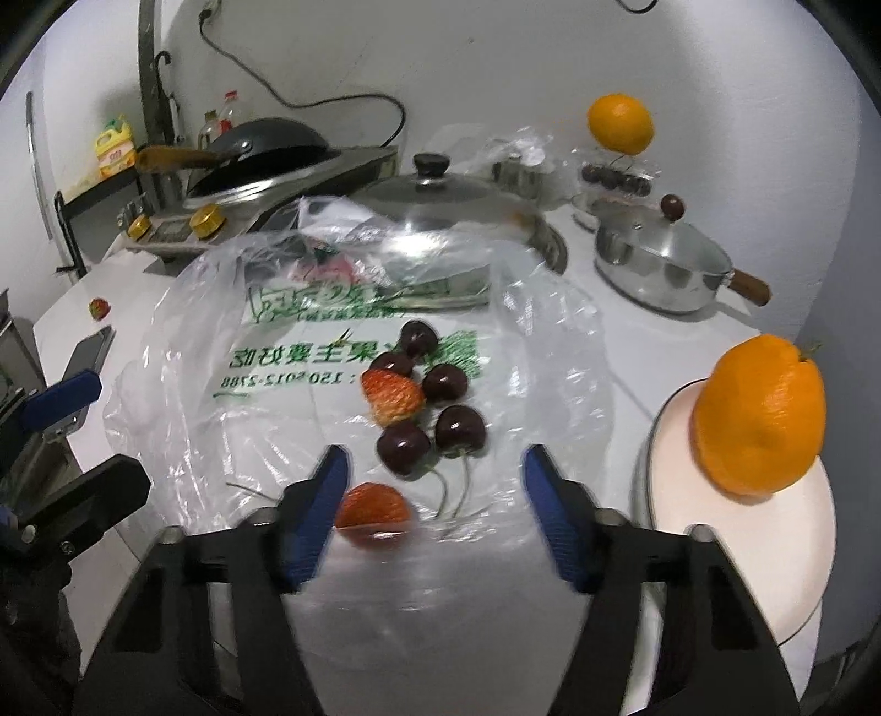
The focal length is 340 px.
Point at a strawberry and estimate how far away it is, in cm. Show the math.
Location: (396, 399)
Opposite edges: (368, 402), (414, 382)
Span in pixels = sqrt((414 - 368)**2 + (402 - 382)**2) = 50 px
Real span ~ 2.8 cm
Distance from the camera = focal length * real span / span in pixels = 340 * 2.8 / 50 = 19.0 cm
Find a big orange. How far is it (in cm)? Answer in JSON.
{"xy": [619, 120], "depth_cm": 29.9}
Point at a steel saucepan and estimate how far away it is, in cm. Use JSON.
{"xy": [659, 262], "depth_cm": 24.8}
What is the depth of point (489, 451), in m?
0.18
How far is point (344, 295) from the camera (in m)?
0.27
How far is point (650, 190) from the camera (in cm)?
34.5
